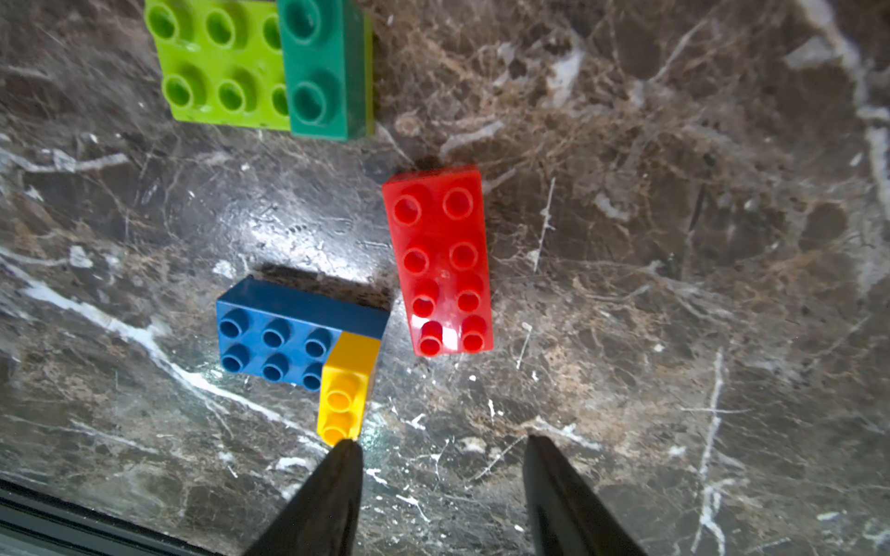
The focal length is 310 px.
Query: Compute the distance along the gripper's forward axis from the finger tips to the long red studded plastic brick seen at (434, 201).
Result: approx. 3.7 cm
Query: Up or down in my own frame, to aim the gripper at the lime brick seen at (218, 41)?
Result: up
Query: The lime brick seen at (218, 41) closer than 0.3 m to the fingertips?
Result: yep
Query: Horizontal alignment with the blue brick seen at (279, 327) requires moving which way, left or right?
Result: left
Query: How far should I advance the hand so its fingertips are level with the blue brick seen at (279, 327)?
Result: approx. 3.6 cm
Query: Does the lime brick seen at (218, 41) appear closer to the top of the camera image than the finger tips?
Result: yep
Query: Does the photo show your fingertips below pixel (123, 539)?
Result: nope
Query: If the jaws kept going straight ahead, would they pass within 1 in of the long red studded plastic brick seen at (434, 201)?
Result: nope
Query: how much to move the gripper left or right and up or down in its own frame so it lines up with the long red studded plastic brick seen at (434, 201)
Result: 0.4 cm to the left; 6.3 cm up
